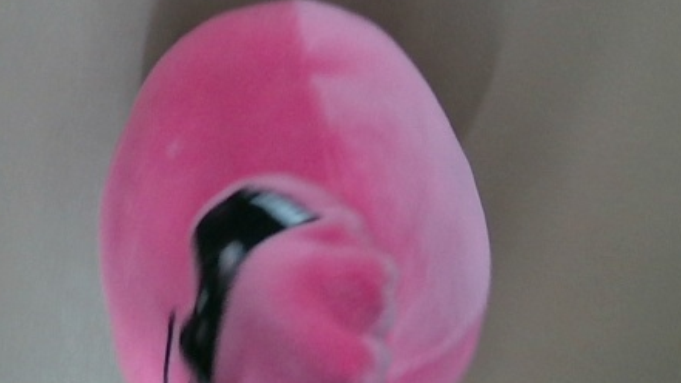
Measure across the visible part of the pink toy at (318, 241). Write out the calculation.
Actual span ≈ 14.6 cm
Edge pixels: (116, 347), (467, 165)
Span in pixels = √((467 − 116)² + (347 − 165)²) = 395 px
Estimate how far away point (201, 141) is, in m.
0.19
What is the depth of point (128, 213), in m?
0.20
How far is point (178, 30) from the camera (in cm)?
26.1
